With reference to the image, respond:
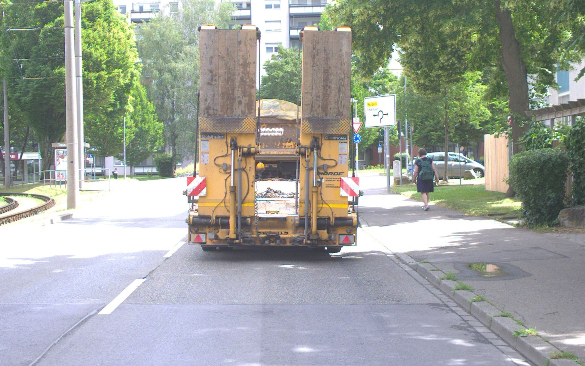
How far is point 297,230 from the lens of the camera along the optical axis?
15.2 metres

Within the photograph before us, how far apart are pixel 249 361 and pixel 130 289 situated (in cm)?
459

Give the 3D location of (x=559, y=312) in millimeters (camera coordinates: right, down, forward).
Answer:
(2546, 1251, 9870)

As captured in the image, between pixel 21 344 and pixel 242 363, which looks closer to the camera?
pixel 242 363

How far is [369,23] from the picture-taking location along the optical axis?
93.2ft

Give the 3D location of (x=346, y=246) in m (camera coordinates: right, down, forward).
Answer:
(0.81, 0.97, 15.22)

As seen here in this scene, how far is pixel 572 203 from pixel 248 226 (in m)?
7.85

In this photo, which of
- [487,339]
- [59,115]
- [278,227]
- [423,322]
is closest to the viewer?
[487,339]

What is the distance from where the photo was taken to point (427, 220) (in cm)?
2430

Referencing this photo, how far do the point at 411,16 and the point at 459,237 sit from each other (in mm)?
9151

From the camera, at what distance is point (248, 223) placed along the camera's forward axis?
15.0 m

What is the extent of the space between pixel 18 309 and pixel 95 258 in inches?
217

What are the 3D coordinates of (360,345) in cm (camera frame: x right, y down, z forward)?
(59, 139, 879)

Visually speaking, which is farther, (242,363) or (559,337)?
(559,337)

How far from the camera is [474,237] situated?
19.4m

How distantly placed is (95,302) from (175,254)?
221 inches

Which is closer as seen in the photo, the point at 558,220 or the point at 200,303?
the point at 200,303

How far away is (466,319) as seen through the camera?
10.4 metres

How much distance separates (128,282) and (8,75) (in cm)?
6000

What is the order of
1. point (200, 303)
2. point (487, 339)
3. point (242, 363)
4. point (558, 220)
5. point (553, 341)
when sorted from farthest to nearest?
point (558, 220), point (200, 303), point (487, 339), point (553, 341), point (242, 363)

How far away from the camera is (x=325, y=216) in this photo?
49.3 feet

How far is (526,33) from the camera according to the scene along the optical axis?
31.5 m

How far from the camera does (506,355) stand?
8.46m
